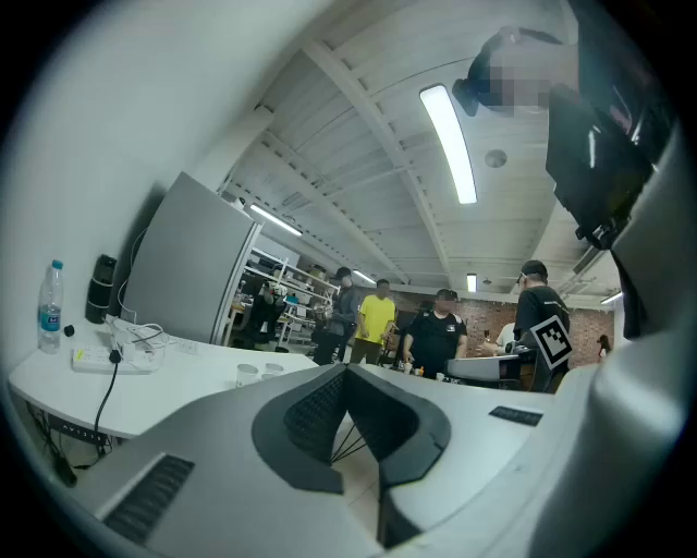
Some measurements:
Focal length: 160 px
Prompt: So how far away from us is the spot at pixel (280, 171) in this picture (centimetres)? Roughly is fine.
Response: 203 cm.

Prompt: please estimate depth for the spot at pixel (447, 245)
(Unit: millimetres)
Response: 2956 mm.

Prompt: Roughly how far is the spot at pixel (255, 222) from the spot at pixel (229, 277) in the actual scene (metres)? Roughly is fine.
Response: 0.36 m.

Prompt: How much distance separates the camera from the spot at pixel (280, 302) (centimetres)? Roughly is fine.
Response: 227 cm.

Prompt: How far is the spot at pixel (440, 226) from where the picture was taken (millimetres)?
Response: 2492 mm.

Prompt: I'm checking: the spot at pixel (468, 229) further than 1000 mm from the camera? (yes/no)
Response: Yes.

